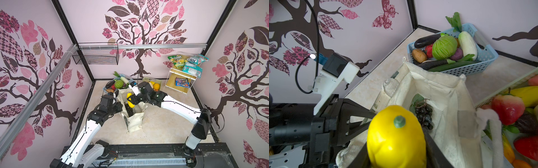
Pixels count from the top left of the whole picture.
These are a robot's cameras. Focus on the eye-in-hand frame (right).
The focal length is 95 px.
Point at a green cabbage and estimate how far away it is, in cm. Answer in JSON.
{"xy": [444, 47], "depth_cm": 35.9}
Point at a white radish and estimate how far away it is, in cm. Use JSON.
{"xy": [467, 43], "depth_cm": 39.2}
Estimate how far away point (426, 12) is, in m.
0.58
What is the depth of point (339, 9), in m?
0.41
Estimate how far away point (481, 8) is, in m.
0.38
